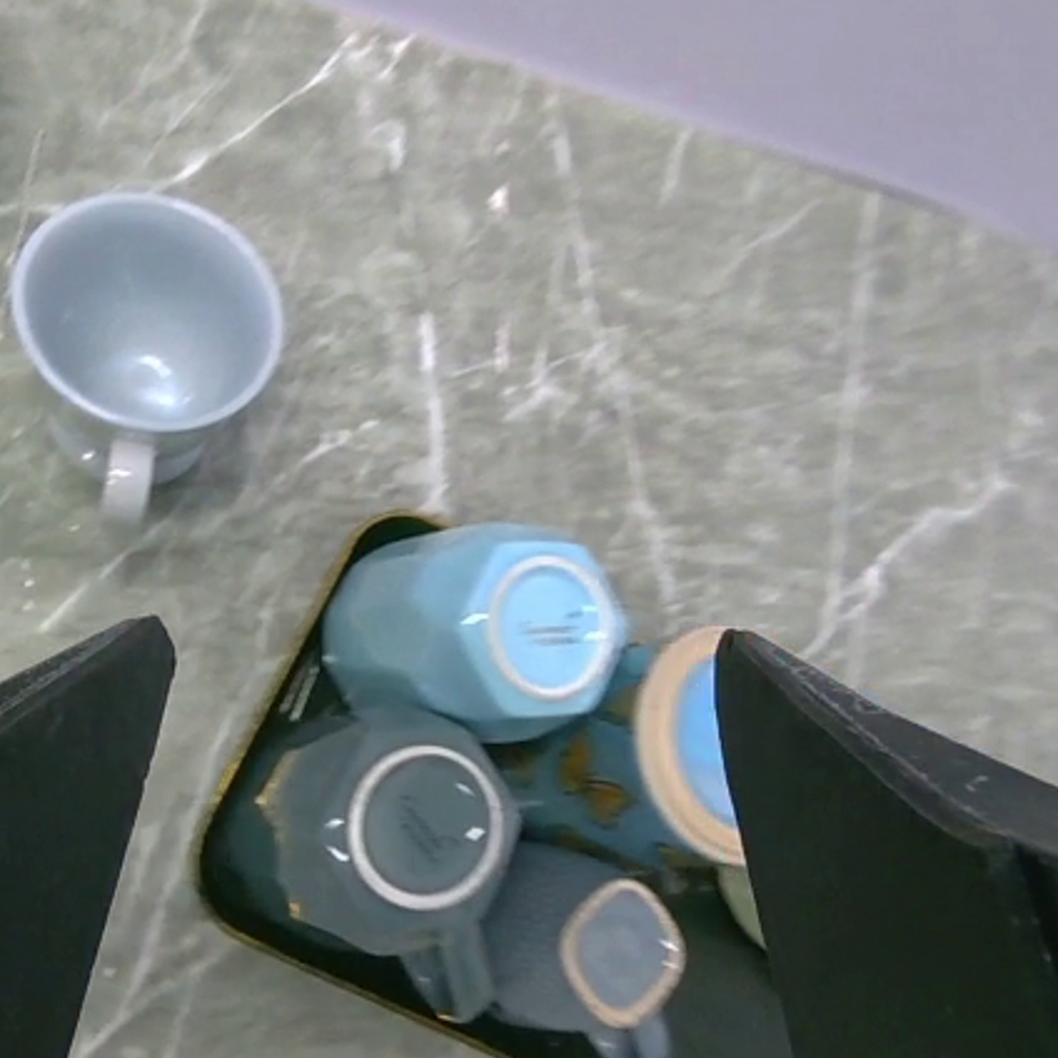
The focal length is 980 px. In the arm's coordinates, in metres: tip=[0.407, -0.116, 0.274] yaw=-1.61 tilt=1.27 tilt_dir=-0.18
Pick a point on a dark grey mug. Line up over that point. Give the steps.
Dark grey mug: pixel (587, 946)
Spot straight below the gripper: (178, 789)
Gap right in the picture ≈ 0.124 m
Gap up in the picture ≈ -0.052 m
Picture right, in the arm's axes = (cos(yaw), sin(yaw)) = (cos(-1.61), sin(-1.61)) = (-0.039, -0.999)
Picture up, in the arm's axes = (-sin(yaw), cos(yaw)) = (0.999, -0.039)
Move = gap right × picture right + gap up × picture up = 0.124 × (-0.039, -0.999) + (-0.052) × (0.999, -0.039) = (-0.057, -0.122) m
Goal = tip + move = (0.407, -0.116) + (-0.057, -0.122) = (0.350, -0.238) m
Distance to move = √((-0.057)² + (-0.122)²) = 0.135 m
Lined up before moving (within 0.02 m)? 0.135 ≥ 0.02, so no
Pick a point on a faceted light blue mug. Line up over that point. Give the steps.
Faceted light blue mug: pixel (487, 625)
Spot straight below the gripper: (178, 789)
Gap right in the picture ≈ 0.073 m
Gap up in the picture ≈ 0.045 m
Picture right, in the arm's axes = (cos(yaw), sin(yaw)) = (cos(-1.61), sin(-1.61)) = (-0.039, -0.999)
Picture up, in the arm's axes = (-sin(yaw), cos(yaw)) = (0.999, -0.039)
Move = gap right × picture right + gap up × picture up = 0.073 × (-0.039, -0.999) + 0.045 × (0.999, -0.039) = (0.042, -0.075) m
Goal = tip + move = (0.407, -0.116) + (0.042, -0.075) = (0.449, -0.191) m
Distance to move = √(0.042² + (-0.075)²) = 0.086 m
Lined up before moving (within 0.02 m)? 0.086 ≥ 0.02, so no
